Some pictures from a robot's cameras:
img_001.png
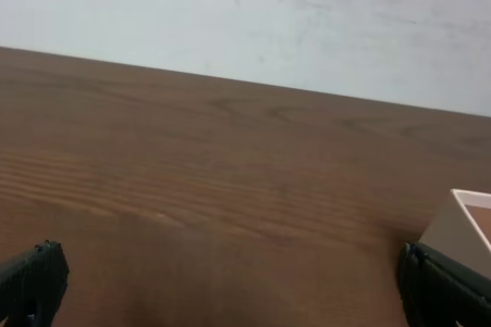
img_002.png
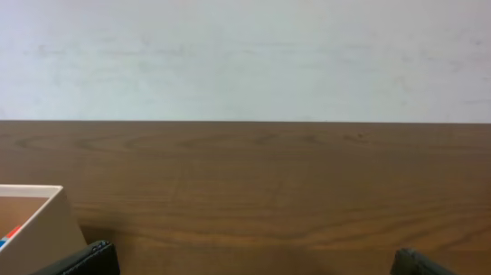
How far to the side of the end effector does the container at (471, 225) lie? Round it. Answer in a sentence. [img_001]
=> The sideways correction needed to align the end effector with the container at (471, 225) is 15 cm right.
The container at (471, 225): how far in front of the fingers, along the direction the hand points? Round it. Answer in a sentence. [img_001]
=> The remaining forward travel before the fingers are even with the container at (471, 225) is 10 cm.
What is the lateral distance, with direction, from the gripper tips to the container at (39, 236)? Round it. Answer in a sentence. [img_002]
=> Lining my fingers up with the container at (39, 236) takes a sideways move of 16 cm left.
